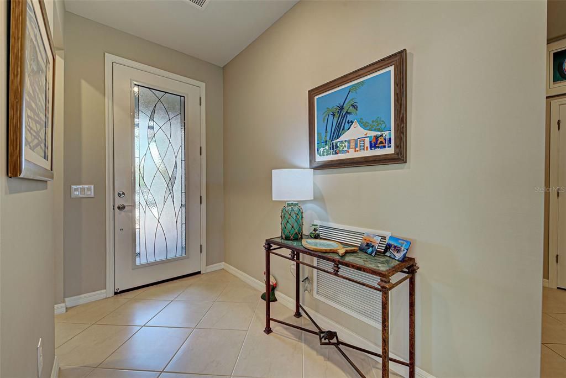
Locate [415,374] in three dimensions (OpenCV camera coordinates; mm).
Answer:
(766, 1076, 1393)

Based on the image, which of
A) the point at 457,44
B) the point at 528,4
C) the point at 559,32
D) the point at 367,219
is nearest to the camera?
the point at 528,4

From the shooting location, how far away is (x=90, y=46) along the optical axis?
7.75 feet

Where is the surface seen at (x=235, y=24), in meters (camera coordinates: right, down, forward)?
(-0.48, -1.66, 2.43)

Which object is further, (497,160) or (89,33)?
(89,33)

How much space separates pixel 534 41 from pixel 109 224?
3337mm

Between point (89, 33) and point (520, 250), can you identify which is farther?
point (89, 33)

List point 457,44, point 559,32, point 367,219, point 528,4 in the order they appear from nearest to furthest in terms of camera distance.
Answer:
point 528,4
point 457,44
point 367,219
point 559,32

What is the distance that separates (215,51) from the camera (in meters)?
2.89

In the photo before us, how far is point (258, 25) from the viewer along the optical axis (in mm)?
2438

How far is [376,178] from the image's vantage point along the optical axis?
1.58 meters

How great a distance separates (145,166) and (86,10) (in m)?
1.50

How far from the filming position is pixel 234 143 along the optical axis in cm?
304

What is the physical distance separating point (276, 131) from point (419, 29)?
4.45 ft

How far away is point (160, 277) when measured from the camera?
9.12 ft

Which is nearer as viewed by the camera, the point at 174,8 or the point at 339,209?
the point at 339,209

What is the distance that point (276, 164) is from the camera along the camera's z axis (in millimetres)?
2375

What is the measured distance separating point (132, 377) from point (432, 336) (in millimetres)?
1750

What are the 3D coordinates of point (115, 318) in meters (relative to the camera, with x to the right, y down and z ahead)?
(-1.43, 1.11, 2.06)

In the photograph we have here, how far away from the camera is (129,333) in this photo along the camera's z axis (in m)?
1.85

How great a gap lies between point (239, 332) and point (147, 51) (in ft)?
9.94

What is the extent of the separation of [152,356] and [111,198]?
160cm

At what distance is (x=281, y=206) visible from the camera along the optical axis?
7.69 feet
